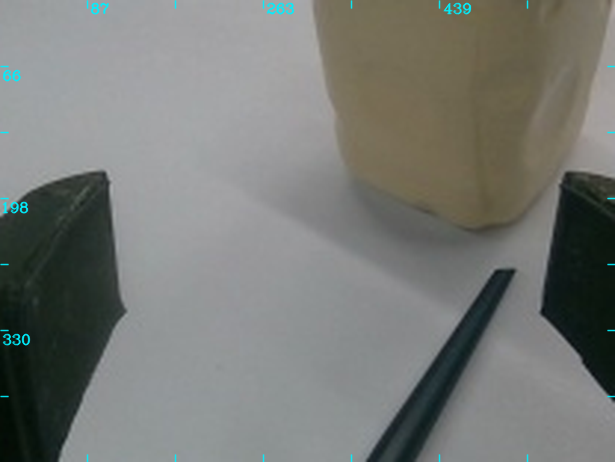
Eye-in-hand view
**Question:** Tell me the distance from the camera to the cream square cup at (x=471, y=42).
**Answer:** Approx. 18.4 centimetres

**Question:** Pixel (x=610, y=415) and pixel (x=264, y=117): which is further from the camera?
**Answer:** Pixel (x=264, y=117)

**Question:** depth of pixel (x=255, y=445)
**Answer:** Approx. 21.7 centimetres

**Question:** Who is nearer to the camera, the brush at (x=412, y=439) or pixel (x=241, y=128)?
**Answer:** The brush at (x=412, y=439)

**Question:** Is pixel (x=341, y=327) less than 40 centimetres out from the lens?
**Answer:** Yes

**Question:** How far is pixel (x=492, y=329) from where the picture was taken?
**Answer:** Approx. 22.9 centimetres

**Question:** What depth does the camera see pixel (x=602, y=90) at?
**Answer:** Approx. 29.4 centimetres

